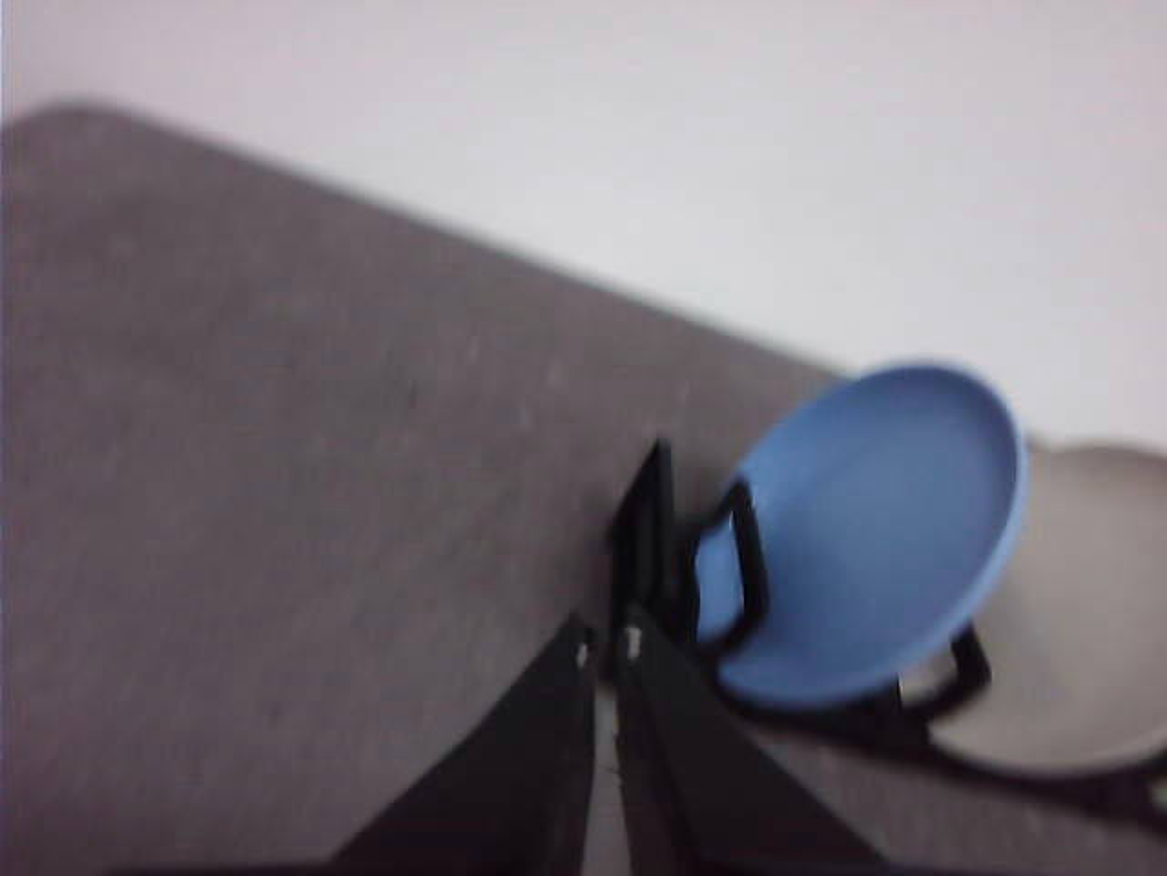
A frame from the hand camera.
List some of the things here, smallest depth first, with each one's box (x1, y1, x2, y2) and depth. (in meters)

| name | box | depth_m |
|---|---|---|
| blue plate | [695, 365, 1027, 708] | 0.439 |
| white plate | [932, 447, 1167, 776] | 0.445 |
| black dish rack | [609, 440, 1167, 834] | 0.477 |

